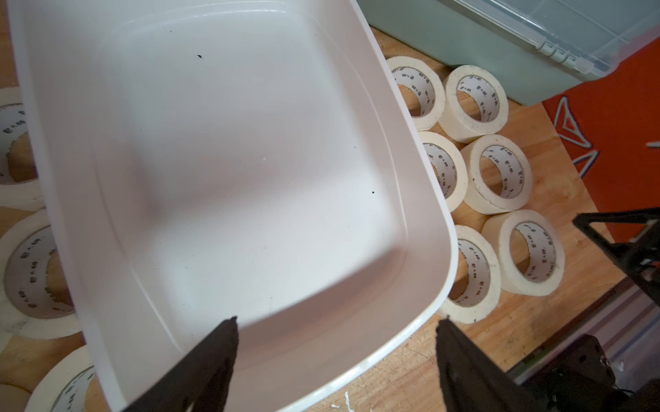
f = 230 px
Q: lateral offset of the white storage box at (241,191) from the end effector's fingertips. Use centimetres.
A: My estimate is 11.4 cm left.
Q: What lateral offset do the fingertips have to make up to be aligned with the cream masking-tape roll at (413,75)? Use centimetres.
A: Looks like 12.6 cm right.
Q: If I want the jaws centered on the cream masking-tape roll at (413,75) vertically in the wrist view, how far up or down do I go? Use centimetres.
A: Target offset 8.8 cm up.
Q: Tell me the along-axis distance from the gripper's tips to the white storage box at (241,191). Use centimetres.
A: Around 20.1 cm to go.
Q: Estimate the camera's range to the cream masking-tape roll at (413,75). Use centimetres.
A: 36.0 cm.
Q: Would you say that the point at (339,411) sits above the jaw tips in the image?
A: No.
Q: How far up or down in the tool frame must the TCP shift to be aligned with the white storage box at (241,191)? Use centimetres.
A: It's 3.4 cm down in the gripper's frame.
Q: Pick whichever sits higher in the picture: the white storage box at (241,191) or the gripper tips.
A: In the picture, the white storage box at (241,191) appears higher than the gripper tips.
